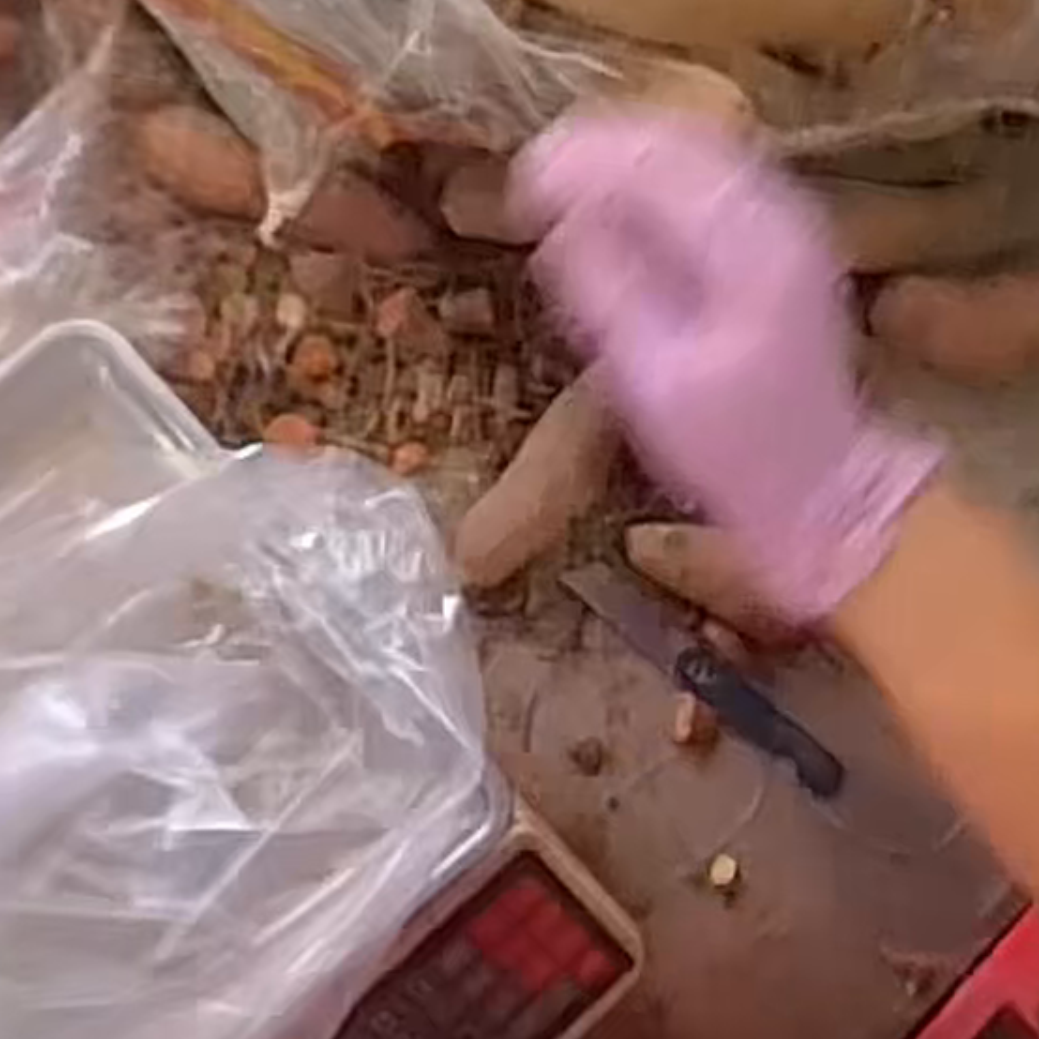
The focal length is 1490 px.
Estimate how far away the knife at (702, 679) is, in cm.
66.2
